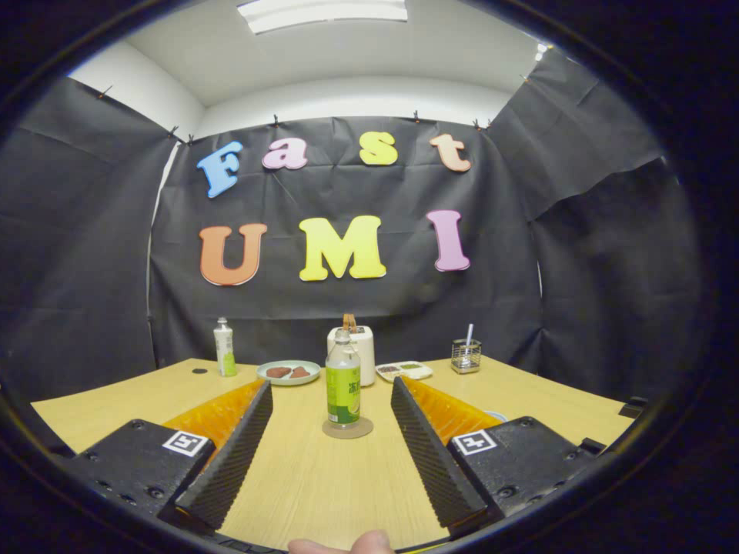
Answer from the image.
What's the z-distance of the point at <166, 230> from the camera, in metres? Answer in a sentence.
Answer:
Looking through the camera, the point at <166, 230> is about 0.815 metres away.
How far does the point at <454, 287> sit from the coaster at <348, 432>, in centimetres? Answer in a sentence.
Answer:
The segment joining the coaster at <348, 432> and the point at <454, 287> has a length of 76.8 centimetres.
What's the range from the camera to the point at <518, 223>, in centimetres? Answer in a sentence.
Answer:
The point at <518, 223> lies at roughly 99.1 centimetres from the camera.
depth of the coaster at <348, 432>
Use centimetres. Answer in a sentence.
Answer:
The coaster at <348, 432> has a depth from the camera of 34.7 centimetres.
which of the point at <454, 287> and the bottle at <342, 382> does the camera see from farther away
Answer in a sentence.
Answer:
Checking the point at <454, 287> against the bottle at <342, 382>, the farther from the camera turns out to be the point at <454, 287>.
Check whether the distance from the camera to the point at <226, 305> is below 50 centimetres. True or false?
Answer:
False
